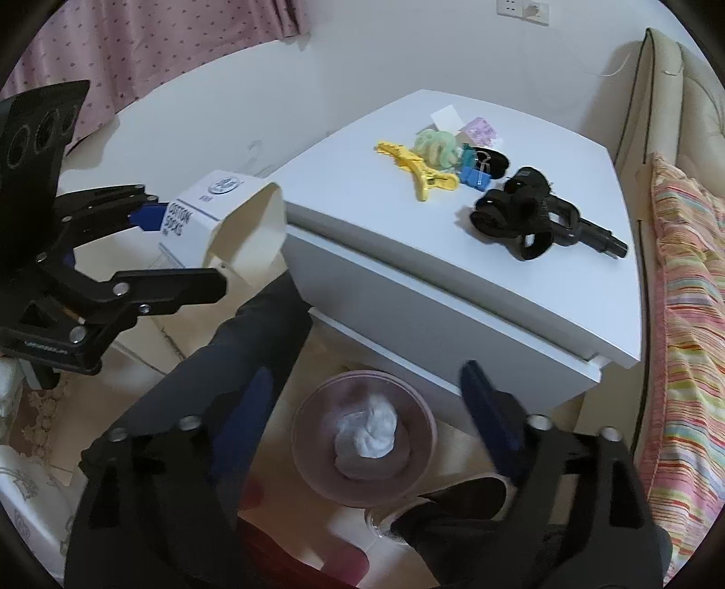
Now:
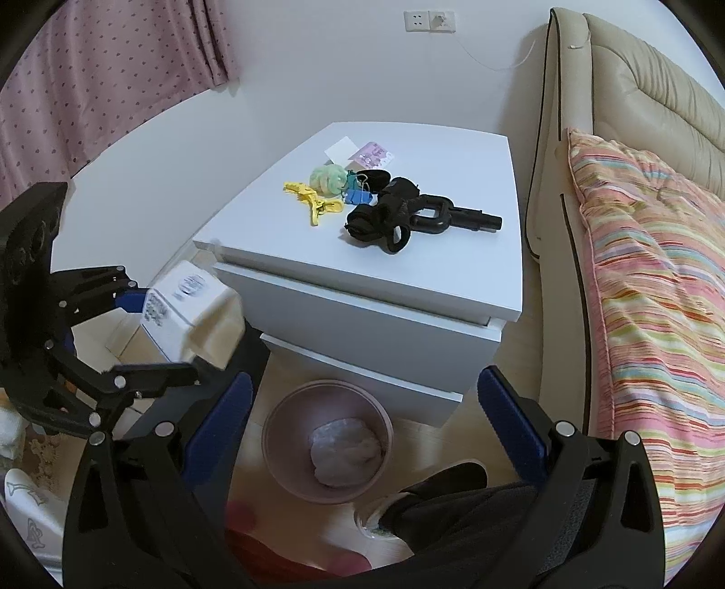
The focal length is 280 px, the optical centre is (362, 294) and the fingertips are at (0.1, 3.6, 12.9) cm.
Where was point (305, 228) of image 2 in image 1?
[409, 202]
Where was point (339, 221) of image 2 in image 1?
[454, 203]
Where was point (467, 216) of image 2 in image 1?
[596, 234]
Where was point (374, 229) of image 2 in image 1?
[508, 225]
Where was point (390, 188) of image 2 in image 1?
[524, 179]
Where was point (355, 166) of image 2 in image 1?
[468, 140]
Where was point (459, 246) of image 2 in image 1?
[581, 265]
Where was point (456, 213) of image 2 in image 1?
[585, 227]
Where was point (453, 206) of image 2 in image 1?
[582, 218]
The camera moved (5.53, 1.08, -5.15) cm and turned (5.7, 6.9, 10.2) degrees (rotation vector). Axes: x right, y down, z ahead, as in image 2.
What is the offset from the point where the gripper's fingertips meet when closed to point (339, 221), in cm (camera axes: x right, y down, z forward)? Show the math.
Match in image 1: (454, 203)
Lens distortion: too large to triangulate
Estimated depth ≈ 26.3 cm
Right of the camera ≈ -2.3 cm
Down from the camera ≈ -7.0 cm
Offset = (right, down, depth) - fingertips = (-2.3, -7.0, 26.3) - (0.1, 3.6, 12.9) = (-2.4, -10.6, 13.4) cm
If I closed now, would that point be between the fingertips? no
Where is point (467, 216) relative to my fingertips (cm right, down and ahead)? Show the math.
Match in image 1: (596, 234)
Lens distortion: too large to triangulate
Estimated depth ≈ 22.9 cm
Right of the camera ≈ 9.3 cm
Down from the camera ≈ -6.9 cm
Offset = (right, down, depth) - fingertips = (9.3, -6.9, 22.9) - (0.1, 3.6, 12.9) = (9.2, -10.5, 10.0) cm
If I closed now, would that point be between the fingertips? no
